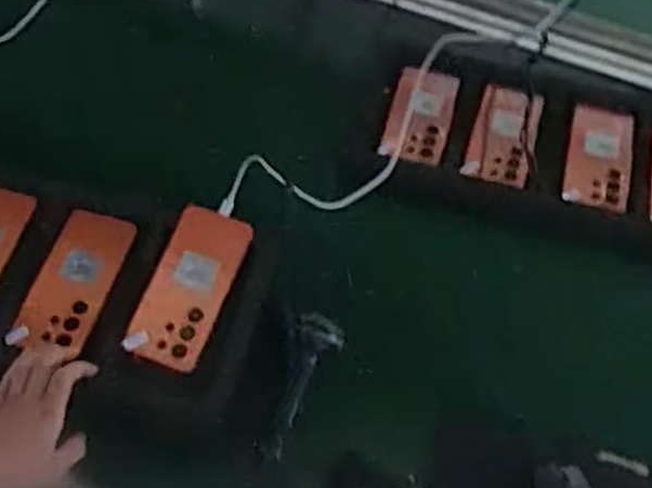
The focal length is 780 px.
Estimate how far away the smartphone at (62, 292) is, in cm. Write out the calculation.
Edge pixels: (92, 211), (27, 349)
Physical span parallel to the image plane ~ 15.7 cm
Span in the image = sqrt((92 - 27)**2 + (349 - 211)**2) = 153 px
Distance = focal length * physical span / span in the image = 780 * 15.7 / 153 = 80.0 cm
